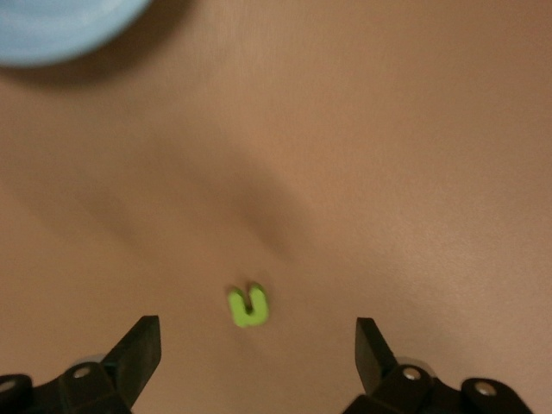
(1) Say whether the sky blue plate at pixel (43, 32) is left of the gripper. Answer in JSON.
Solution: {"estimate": true}
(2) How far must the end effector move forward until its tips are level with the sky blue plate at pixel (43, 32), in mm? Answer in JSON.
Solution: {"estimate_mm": 37}
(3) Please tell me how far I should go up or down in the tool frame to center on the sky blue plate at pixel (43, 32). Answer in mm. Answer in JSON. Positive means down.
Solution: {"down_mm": -160}
